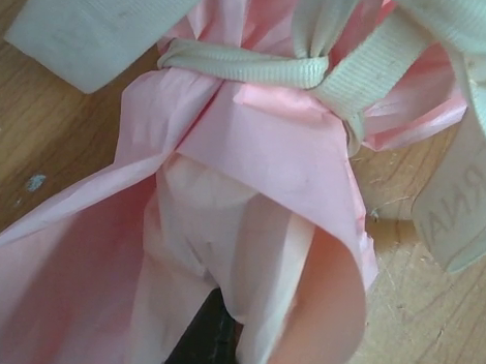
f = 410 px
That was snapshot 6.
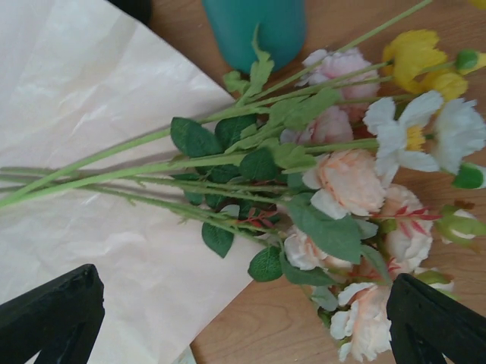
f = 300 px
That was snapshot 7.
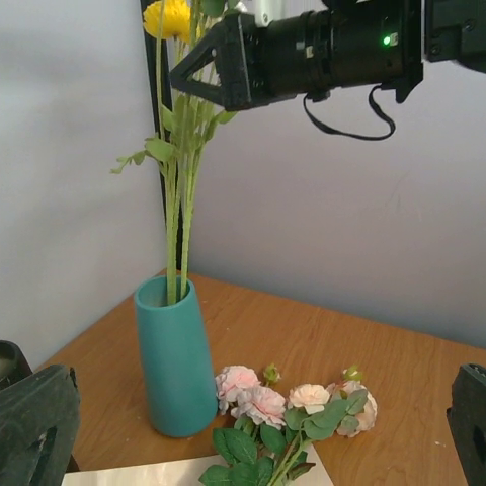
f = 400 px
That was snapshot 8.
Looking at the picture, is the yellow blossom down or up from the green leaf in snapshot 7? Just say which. up
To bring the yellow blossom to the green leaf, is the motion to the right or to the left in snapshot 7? left
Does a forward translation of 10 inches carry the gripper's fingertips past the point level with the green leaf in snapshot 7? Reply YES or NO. YES.
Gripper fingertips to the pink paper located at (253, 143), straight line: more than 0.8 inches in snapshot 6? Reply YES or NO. YES.
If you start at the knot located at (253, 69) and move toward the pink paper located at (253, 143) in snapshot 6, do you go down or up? down
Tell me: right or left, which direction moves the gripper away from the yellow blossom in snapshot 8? right
